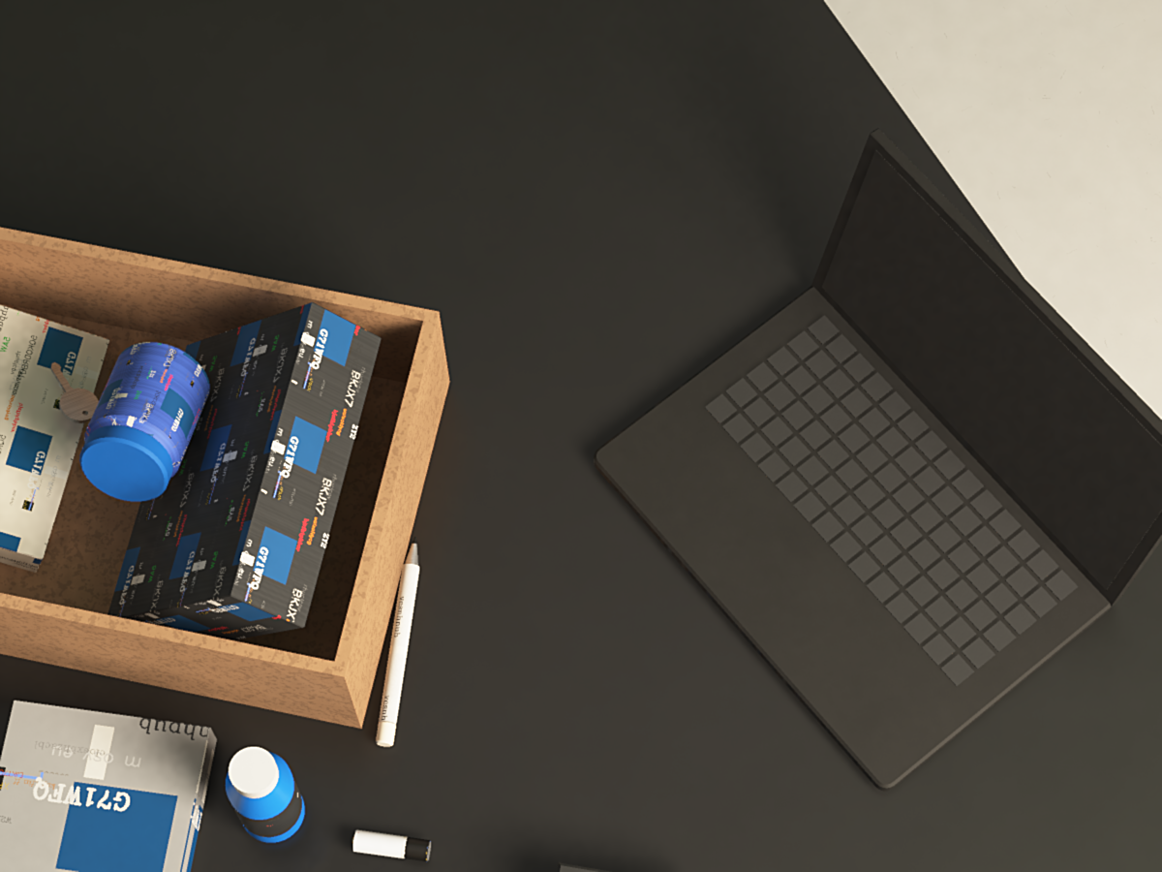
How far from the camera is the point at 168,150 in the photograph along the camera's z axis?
2023 millimetres

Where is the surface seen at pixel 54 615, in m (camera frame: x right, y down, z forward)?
(-0.338, 0.115, 1.764)

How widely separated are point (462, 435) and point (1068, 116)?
4.025 ft

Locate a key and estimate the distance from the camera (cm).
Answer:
[75,399], 189.2 cm

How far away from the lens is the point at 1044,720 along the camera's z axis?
185.2 cm

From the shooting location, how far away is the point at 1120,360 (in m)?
2.839

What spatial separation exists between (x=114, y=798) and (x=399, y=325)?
367 millimetres

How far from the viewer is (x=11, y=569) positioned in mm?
1900

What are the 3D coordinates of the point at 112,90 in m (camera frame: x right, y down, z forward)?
(-0.348, -0.257, 2.043)

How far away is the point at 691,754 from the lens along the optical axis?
1.847 metres

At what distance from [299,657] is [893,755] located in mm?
402

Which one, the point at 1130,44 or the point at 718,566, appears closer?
the point at 718,566

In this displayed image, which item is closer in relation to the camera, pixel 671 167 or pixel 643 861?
pixel 643 861

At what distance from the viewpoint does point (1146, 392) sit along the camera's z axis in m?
2.825

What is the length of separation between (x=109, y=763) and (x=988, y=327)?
647 mm

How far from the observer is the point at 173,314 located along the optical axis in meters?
1.923

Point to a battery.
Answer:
(391, 845)

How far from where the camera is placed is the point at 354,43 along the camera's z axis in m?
2.054
